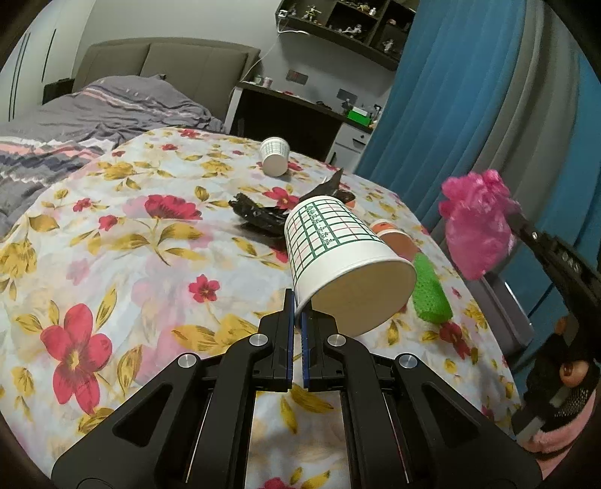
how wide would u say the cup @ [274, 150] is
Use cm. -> About 5.6 cm.
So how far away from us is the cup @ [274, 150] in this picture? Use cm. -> About 43.8 cm.
